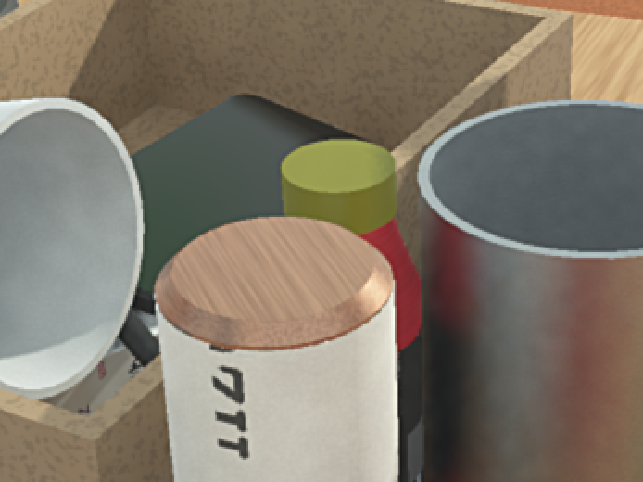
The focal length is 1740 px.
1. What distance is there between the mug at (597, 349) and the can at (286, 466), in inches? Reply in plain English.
Close to 4.1 inches.
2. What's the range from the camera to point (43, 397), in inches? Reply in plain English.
I'd estimate 20.4 inches.
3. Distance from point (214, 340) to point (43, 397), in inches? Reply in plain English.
Best guess: 6.5 inches.
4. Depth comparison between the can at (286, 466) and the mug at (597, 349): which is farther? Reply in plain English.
My answer is the mug.
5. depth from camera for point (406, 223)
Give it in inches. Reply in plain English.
Depth: 22.2 inches.
